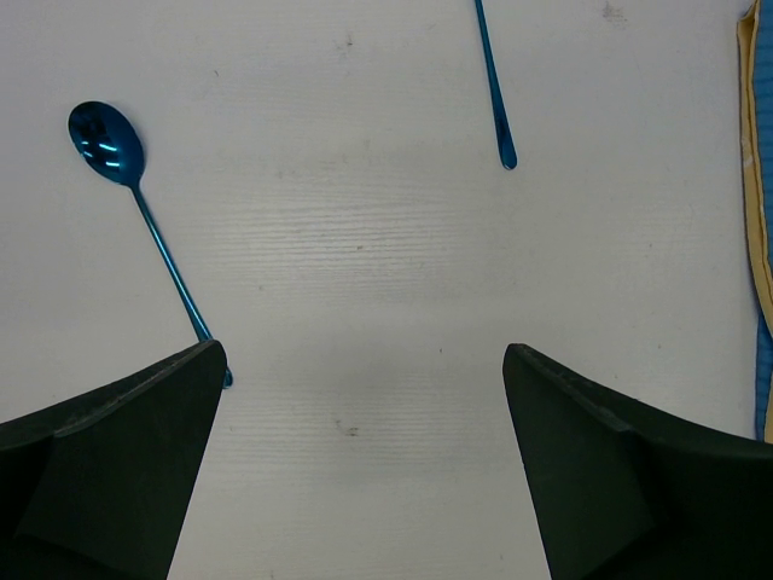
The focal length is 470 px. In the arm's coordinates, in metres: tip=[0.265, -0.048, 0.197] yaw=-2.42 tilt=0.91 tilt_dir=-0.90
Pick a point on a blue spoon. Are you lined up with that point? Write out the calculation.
Blue spoon: at (155, 230)
Spot straight below the gripper: (356, 329)
Gap right in the picture ≈ -0.139 m
Gap up in the picture ≈ 0.066 m
Picture right, in the arm's axes = (cos(yaw), sin(yaw)) = (cos(-2.42), sin(-2.42)) = (-0.751, -0.661)
Picture up, in the arm's axes = (-sin(yaw), cos(yaw)) = (0.661, -0.751)
Move = gap right · picture right + gap up · picture up = -0.139 · (-0.751, -0.661) + 0.066 · (0.661, -0.751) = (0.148, 0.042) m
New position = tip + move = (0.265, -0.048) + (0.148, 0.042) = (0.413, -0.006) m
Length of the move = √(0.148² + 0.042²) = 0.154 m
Lined up (within 0.02 m)? 0.154 ≥ 0.02, so no
